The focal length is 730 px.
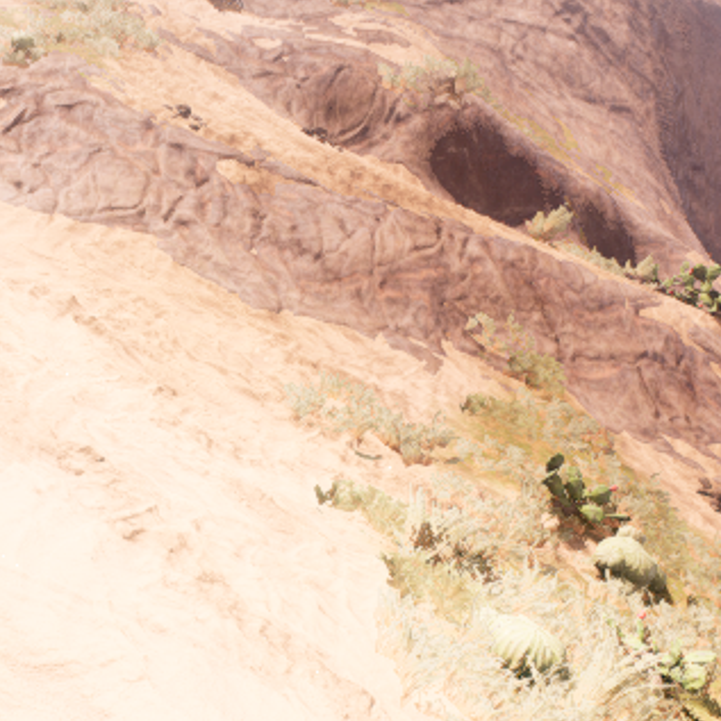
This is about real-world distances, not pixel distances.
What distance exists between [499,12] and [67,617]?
14.6 metres

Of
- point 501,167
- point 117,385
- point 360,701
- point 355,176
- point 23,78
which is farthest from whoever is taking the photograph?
point 501,167

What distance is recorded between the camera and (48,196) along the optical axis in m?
6.25

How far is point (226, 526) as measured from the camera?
3.22 meters

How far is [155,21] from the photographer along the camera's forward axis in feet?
31.7

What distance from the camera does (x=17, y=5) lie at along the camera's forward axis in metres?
8.39

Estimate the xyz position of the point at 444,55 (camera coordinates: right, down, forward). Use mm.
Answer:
(1162, -4695, 12664)

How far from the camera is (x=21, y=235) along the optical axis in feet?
18.3

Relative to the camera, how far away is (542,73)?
1418 cm

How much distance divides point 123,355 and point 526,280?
4.90m

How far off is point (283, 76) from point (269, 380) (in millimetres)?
6182

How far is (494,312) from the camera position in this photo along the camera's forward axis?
25.9 feet

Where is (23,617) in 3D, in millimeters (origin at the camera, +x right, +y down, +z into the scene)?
(-1053, 803, 2055)

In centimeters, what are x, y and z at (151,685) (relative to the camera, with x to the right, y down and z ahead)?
(-64, 99, 204)

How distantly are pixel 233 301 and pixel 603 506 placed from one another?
10.9 feet

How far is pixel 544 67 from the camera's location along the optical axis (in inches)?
563

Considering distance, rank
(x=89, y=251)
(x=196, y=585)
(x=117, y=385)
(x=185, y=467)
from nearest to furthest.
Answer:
(x=196, y=585)
(x=185, y=467)
(x=117, y=385)
(x=89, y=251)

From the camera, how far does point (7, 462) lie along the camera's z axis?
9.26ft

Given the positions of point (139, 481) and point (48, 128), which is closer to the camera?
point (139, 481)

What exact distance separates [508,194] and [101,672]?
31.7 ft

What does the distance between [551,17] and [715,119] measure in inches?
190

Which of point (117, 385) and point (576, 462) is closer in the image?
point (117, 385)

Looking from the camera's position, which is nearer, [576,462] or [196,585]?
[196,585]
